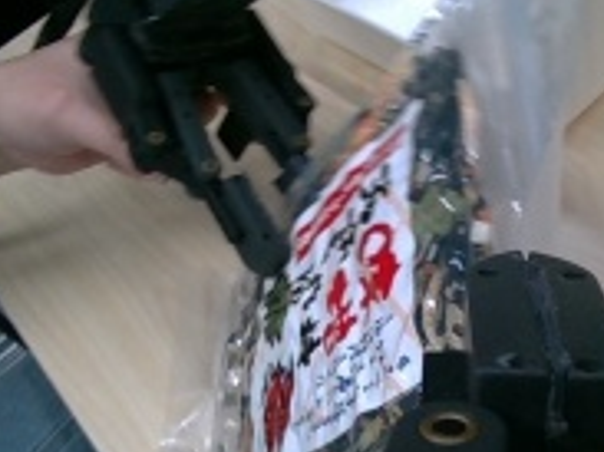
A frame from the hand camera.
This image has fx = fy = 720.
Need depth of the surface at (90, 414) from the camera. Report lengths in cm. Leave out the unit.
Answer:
37.6
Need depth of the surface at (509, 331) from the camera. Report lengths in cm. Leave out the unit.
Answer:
8.6
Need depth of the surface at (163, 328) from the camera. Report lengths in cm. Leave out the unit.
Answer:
39.1
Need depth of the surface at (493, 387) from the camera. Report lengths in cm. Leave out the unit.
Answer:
7.7
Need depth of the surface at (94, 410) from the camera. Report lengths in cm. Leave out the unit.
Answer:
37.6
